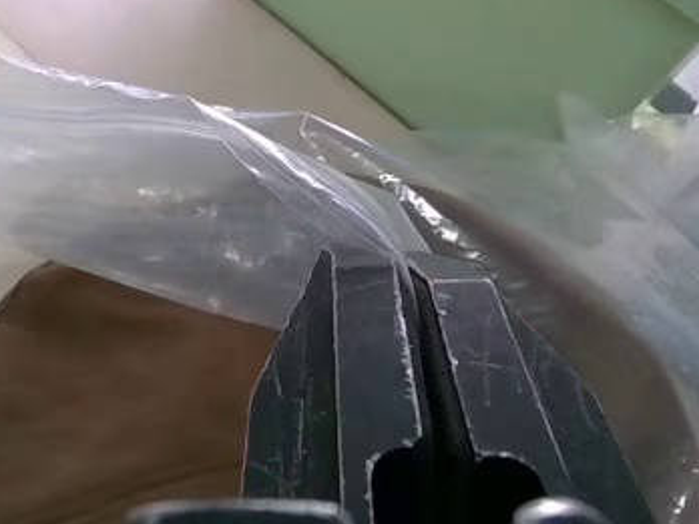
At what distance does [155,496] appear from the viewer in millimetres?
155

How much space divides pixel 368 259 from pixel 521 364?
0.024 metres

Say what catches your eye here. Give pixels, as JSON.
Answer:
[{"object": "clear plastic bag", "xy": [5, 133]}]

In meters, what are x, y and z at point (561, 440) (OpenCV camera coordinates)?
(0.018, 0.015, 0.067)

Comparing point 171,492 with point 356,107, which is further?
point 356,107

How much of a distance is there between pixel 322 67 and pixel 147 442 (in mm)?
254

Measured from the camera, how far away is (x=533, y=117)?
0.342 m

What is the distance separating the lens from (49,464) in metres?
0.155

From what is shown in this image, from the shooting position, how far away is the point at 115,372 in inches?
6.76

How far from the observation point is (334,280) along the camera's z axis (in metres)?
0.087

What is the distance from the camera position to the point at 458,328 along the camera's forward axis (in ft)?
0.259

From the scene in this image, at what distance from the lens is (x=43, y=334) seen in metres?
0.173

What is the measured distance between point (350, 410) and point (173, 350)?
0.375 feet

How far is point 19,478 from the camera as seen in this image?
5.96 inches

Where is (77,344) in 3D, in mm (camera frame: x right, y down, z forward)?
(-59, 18, 174)

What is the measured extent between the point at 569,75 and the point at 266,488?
0.291 m
